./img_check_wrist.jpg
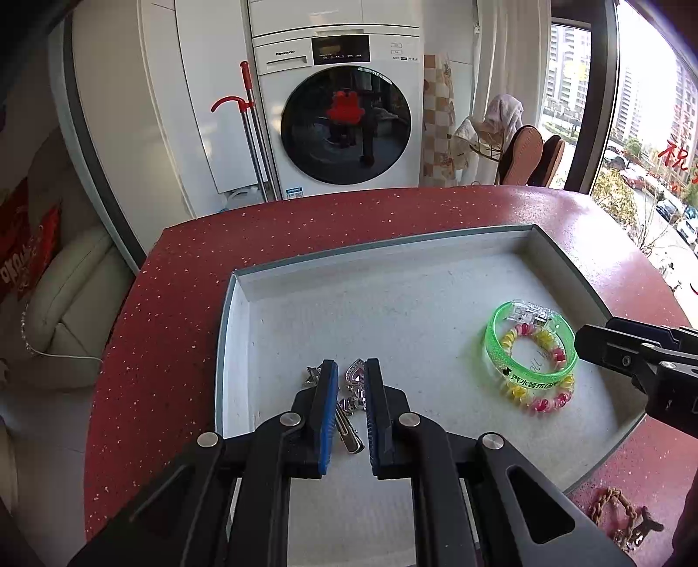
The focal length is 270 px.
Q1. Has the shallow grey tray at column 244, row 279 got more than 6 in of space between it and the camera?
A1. Yes

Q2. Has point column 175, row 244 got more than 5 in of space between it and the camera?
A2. Yes

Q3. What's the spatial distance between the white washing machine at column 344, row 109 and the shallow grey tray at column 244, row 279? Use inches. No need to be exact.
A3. 35

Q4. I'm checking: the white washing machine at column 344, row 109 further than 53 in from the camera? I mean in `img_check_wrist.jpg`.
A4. No

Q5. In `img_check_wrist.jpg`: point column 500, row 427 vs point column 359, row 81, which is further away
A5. point column 359, row 81

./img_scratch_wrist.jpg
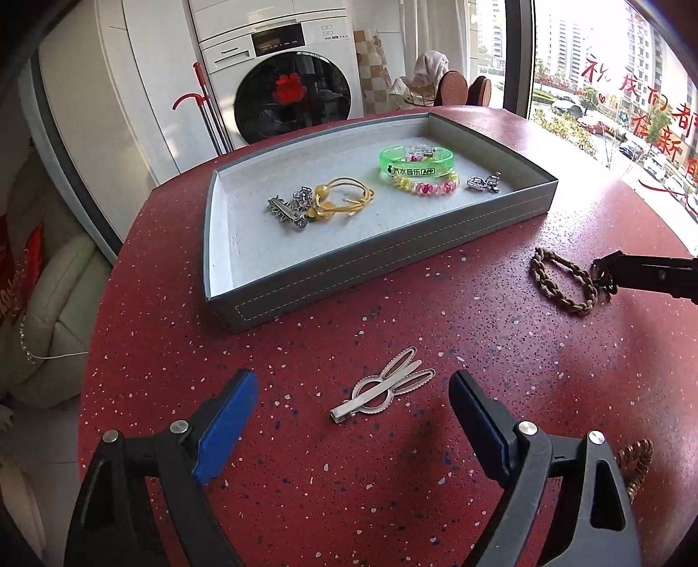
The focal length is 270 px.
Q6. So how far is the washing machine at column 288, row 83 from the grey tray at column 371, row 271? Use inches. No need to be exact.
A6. 42

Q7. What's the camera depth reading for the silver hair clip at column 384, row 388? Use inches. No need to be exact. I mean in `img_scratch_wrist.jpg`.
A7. 5

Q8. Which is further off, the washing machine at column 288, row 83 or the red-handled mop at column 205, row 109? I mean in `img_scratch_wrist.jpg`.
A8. washing machine

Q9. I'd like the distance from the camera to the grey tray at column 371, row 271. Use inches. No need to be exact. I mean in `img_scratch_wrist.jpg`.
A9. 6

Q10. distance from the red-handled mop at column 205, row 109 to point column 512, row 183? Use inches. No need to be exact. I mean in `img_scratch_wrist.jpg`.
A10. 36

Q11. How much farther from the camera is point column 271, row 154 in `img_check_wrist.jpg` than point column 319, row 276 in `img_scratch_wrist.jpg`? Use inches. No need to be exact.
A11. 29

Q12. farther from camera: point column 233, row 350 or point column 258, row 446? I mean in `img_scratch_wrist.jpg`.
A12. point column 233, row 350

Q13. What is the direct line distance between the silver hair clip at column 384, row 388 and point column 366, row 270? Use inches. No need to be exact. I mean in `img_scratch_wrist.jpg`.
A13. 3

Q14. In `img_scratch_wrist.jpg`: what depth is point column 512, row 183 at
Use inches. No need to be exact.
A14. 9

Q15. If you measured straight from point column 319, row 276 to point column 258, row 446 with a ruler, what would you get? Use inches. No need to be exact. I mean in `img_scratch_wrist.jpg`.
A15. 4

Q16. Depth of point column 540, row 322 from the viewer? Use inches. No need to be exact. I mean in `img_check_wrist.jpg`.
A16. 7

